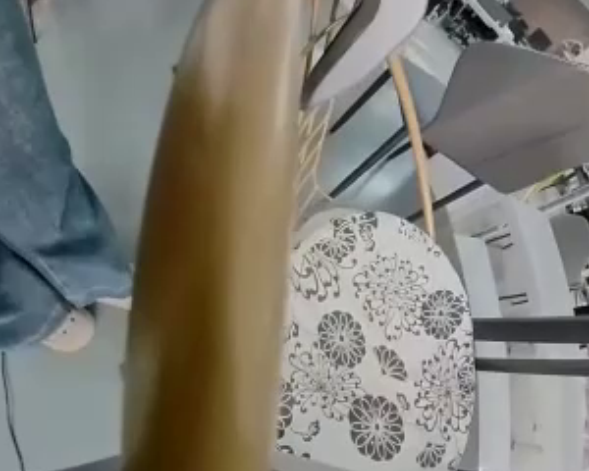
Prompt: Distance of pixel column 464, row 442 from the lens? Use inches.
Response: 15.3in

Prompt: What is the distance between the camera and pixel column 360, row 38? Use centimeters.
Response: 14.9cm

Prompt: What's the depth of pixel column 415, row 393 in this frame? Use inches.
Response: 15.7in

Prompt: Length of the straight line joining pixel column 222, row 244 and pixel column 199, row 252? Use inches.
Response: 0.2in

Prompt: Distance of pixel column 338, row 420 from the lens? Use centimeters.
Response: 31.4cm

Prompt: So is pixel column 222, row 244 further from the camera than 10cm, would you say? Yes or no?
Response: no

